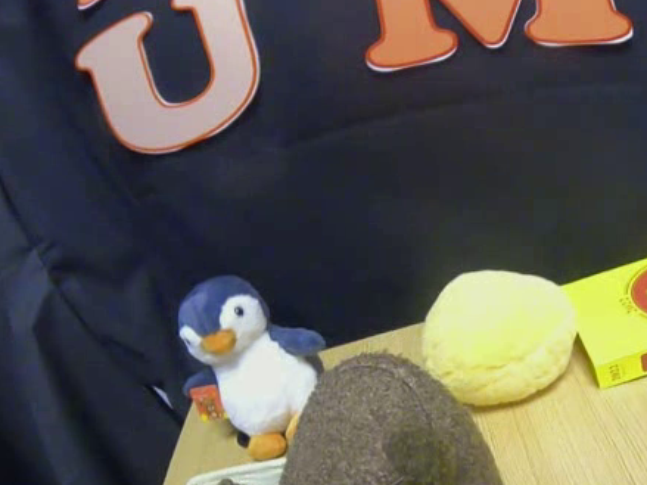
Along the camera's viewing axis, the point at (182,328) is 51.8 cm out.
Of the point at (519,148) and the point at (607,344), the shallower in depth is the point at (607,344).
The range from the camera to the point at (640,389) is 39.5 cm.
